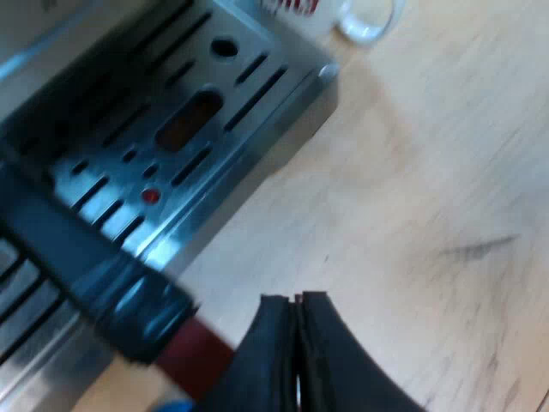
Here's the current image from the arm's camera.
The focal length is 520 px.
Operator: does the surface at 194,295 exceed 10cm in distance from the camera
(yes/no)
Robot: yes
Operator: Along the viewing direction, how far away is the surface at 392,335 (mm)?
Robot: 359mm
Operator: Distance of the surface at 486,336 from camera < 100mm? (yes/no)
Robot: no
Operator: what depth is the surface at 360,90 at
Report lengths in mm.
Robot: 422mm
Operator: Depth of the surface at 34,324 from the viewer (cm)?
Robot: 27.4cm
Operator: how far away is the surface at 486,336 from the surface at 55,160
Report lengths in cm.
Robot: 30.6cm
